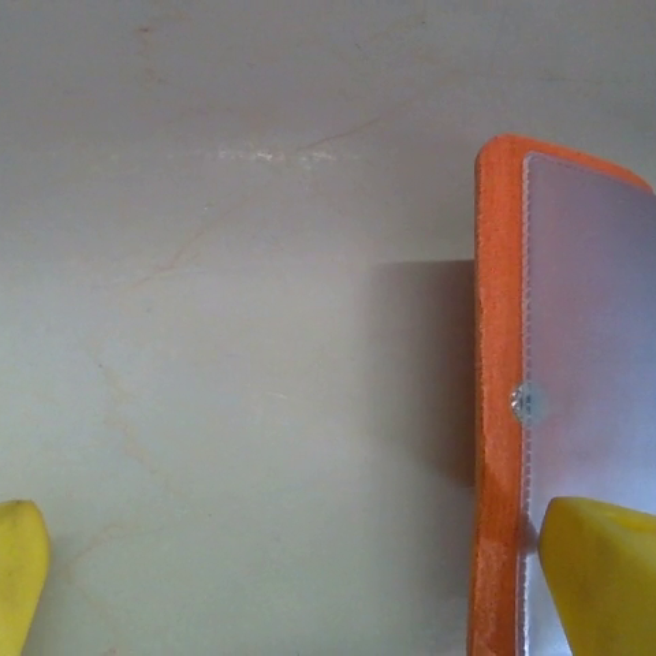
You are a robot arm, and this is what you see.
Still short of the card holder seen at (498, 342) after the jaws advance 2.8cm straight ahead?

No

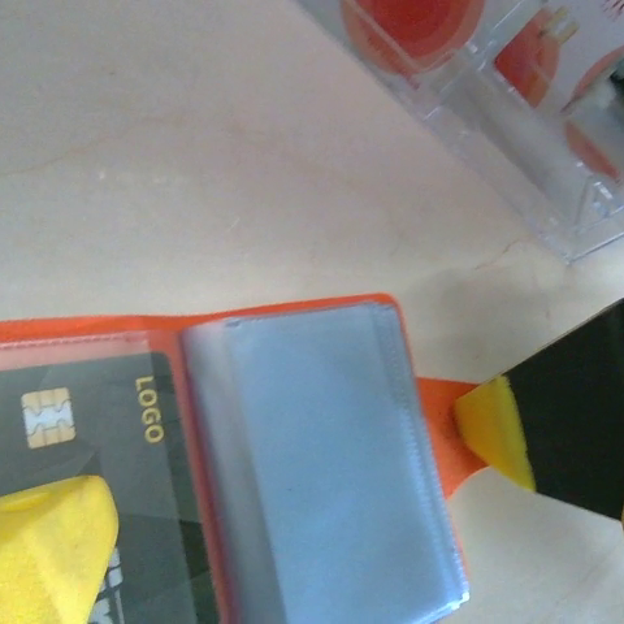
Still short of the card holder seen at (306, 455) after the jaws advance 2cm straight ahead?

Yes

